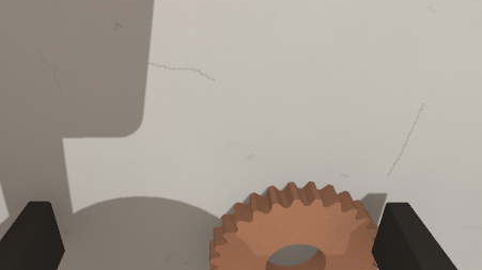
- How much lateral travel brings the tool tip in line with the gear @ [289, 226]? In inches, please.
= right by 0.7
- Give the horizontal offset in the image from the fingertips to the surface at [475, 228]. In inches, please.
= right by 2.9
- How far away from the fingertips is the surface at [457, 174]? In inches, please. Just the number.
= 2.5
